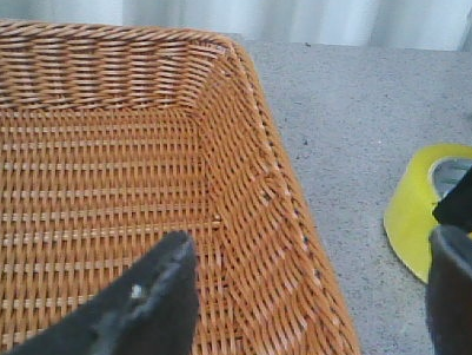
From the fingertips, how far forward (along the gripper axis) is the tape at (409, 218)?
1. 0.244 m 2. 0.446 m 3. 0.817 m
1
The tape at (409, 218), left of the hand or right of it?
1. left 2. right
2
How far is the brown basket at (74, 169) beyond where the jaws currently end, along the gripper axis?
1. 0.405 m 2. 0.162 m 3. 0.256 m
3
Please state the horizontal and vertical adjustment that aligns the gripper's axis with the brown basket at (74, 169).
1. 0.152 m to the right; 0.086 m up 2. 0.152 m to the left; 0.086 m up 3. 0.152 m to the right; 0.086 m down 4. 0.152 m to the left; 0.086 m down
4
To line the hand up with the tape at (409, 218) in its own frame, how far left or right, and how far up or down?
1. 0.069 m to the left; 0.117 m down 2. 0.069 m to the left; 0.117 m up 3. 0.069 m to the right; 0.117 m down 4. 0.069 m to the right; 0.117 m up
3
